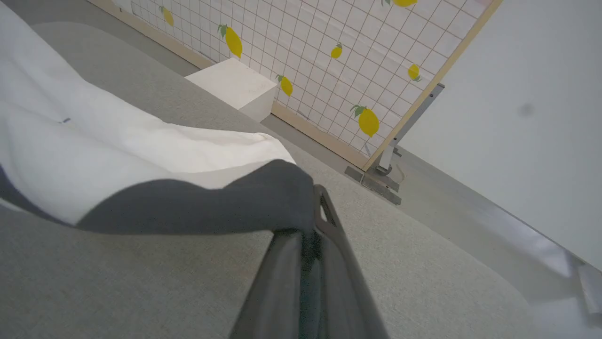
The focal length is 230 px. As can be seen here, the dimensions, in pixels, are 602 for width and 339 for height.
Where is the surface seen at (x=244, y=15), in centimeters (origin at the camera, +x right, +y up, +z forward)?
(-19.5, 53.3, 79.2)

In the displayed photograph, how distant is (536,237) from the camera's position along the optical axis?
3.094ft

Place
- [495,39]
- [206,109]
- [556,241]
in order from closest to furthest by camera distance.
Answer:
1. [206,109]
2. [495,39]
3. [556,241]

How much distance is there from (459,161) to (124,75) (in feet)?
3.550

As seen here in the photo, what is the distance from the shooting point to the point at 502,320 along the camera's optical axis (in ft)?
1.045

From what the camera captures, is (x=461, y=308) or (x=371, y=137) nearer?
(x=461, y=308)

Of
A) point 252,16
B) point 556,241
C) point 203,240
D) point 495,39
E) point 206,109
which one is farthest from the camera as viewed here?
point 556,241

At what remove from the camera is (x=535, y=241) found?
955mm

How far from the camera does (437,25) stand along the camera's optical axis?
1.874ft

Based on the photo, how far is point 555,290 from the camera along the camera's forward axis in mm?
867

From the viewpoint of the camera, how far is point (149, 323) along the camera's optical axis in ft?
0.647

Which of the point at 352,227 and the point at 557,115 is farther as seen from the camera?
the point at 557,115

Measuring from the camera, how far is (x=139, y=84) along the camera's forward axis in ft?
1.256

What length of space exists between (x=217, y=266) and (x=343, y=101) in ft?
2.318

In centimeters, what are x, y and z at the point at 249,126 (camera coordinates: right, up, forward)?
(-9.1, 7.5, 41.1)

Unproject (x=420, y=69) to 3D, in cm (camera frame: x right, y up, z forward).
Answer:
(33.6, 28.0, 64.6)

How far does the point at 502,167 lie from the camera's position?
2.790 feet

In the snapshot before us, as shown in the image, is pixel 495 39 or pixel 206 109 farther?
pixel 495 39

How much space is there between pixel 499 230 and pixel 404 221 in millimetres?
949

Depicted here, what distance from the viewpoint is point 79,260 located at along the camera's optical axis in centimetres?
20.8

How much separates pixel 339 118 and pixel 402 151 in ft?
1.163

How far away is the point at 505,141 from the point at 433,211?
1.168 ft

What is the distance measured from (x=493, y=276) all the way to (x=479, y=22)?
561 millimetres
